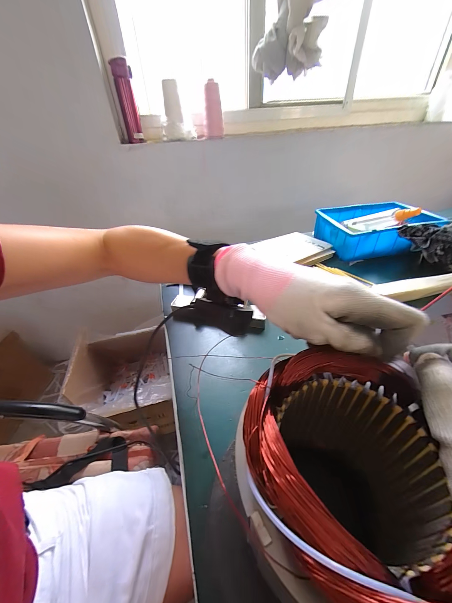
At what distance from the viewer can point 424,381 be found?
0.454 ft

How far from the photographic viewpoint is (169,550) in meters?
0.344

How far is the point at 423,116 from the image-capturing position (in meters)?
1.106

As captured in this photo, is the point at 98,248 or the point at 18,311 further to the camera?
the point at 18,311

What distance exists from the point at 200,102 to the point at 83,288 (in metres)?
0.895

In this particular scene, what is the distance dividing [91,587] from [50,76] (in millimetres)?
1254

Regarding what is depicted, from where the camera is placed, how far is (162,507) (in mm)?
376

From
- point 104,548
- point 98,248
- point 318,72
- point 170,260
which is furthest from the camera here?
point 318,72

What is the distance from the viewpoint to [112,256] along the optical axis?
0.279m

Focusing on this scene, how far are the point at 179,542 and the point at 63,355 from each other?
109.6 centimetres

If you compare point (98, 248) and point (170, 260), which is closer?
point (170, 260)

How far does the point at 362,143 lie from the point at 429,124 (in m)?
0.346

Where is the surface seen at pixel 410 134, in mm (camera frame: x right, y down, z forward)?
(893, -805, 1110)

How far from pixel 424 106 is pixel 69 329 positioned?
6.524 ft

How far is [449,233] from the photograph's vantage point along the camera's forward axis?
1.773ft

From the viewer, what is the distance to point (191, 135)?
0.836 metres

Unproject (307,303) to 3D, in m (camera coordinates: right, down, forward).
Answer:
(0.059, 0.002, 0.165)

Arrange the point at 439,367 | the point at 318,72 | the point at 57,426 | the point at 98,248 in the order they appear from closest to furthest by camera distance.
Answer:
1. the point at 439,367
2. the point at 98,248
3. the point at 57,426
4. the point at 318,72

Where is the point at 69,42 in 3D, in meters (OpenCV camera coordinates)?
(-0.437, -0.724, 0.643)

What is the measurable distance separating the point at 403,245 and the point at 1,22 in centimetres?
133.4

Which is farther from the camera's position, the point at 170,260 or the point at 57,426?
the point at 57,426

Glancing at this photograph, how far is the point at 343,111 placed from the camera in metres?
1.014

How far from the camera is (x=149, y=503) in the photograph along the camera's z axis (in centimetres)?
38.3
